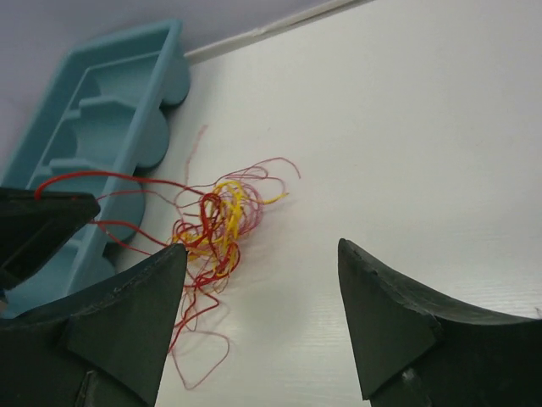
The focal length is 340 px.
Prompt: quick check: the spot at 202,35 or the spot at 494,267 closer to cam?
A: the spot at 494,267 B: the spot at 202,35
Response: A

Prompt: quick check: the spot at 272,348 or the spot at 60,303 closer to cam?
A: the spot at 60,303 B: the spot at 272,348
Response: A

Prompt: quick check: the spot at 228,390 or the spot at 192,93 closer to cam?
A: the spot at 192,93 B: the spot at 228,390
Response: B

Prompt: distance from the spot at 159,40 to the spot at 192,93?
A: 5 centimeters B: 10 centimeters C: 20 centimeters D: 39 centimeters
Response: B

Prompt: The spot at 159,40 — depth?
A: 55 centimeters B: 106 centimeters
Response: A

